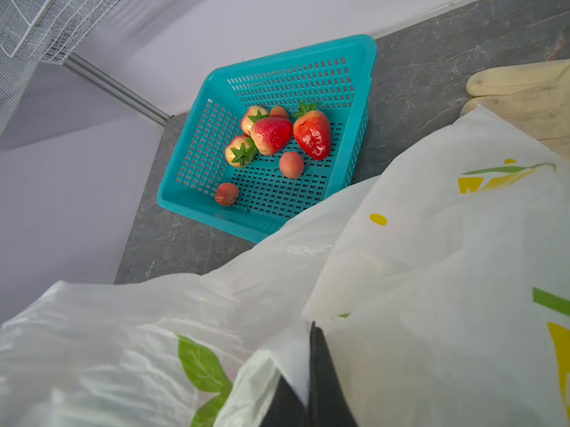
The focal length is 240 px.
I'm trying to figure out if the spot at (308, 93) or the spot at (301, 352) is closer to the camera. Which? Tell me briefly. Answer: The spot at (301, 352), it seems.
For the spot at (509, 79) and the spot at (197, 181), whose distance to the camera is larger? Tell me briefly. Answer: That would be the spot at (197, 181).
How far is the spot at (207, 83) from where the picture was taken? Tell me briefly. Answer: It's 0.471 metres away.
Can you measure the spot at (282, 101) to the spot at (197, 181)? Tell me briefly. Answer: I get 0.219 metres.
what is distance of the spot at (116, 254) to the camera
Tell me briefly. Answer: That's 0.699 metres.
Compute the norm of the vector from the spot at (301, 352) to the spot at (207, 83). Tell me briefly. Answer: About 0.506 metres, straight-line.
